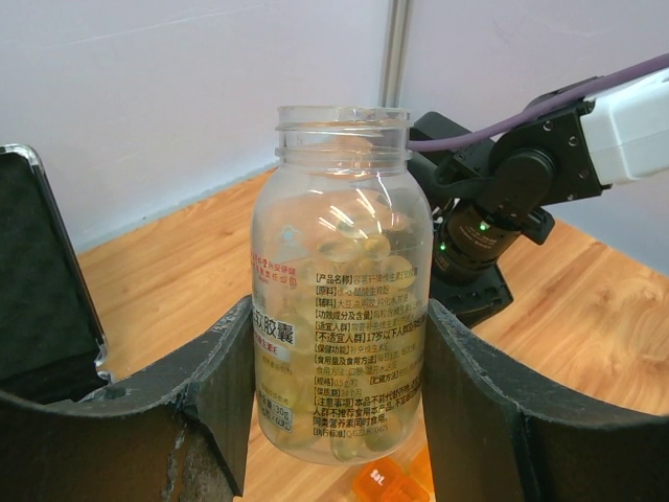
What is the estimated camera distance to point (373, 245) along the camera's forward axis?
10.6 centimetres

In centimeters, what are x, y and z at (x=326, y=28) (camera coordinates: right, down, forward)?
(-1.2, -35.0, 71.3)

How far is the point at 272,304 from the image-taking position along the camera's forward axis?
0.371 ft

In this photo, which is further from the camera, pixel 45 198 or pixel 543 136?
pixel 45 198

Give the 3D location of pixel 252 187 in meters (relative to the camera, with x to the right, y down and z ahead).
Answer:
(-0.127, -0.099, 0.711)

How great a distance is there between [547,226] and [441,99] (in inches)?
21.56

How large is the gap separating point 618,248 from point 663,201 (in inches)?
4.02

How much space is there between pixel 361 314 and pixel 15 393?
42.9 cm

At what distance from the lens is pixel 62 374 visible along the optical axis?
419 millimetres

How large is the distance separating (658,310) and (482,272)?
0.323 metres

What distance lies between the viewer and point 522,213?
0.989 feet

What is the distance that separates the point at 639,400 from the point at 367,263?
1.640 ft

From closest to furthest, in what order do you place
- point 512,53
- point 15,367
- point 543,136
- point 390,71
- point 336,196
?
point 336,196, point 543,136, point 15,367, point 512,53, point 390,71

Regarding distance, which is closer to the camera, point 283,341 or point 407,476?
point 283,341

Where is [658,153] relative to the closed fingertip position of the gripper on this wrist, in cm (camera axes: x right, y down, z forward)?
(18.0, -7.4, 9.8)

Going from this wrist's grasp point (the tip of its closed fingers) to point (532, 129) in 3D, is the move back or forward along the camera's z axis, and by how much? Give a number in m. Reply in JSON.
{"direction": "forward", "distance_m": 0.130}

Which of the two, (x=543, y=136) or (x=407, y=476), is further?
(x=407, y=476)

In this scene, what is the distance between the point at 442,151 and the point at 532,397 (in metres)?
0.284

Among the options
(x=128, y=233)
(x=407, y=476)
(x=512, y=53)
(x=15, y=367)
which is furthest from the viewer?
(x=512, y=53)

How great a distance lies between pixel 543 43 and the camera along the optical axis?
64.1 centimetres

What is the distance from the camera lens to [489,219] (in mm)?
331

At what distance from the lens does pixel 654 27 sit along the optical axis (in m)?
0.536

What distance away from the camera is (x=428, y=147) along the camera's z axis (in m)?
0.336

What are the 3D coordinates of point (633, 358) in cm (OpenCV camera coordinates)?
(34.2, 12.2, 50.1)

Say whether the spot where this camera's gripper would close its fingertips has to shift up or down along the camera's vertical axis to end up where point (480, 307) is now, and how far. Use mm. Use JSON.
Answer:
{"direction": "down", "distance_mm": 35}

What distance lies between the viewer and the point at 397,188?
111 millimetres

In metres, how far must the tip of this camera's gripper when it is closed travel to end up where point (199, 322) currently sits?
0.407
